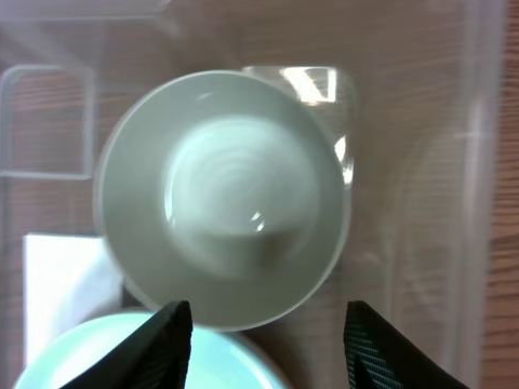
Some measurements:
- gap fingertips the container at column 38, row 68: 24.7 centimetres
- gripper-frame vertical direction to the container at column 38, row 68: up
